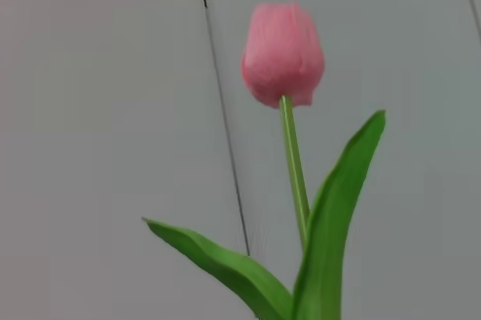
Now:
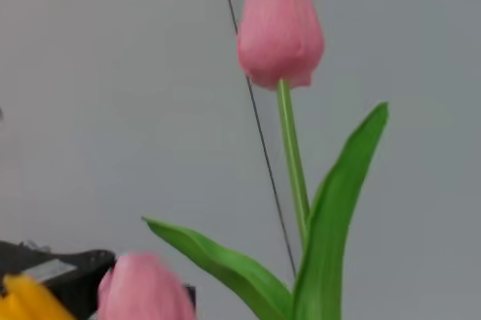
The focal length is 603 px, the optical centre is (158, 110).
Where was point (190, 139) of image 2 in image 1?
out of view
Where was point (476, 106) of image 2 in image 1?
out of view
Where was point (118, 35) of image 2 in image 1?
[133, 275]
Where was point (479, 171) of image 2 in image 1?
out of view
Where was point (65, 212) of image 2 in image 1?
out of view
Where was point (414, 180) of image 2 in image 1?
out of view
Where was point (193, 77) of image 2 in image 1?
out of view
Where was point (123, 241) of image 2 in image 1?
out of view
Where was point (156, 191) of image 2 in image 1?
out of view
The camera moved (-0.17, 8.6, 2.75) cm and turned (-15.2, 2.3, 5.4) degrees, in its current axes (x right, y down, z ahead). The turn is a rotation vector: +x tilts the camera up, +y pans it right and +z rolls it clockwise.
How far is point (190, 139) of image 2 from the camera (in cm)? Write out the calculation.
Same point in image 1: out of view, so can't triangulate
Estimated depth ≈ 68.1 cm
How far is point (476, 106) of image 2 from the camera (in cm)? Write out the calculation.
Same point in image 1: out of view, so can't triangulate
Estimated depth ≈ 49.2 cm
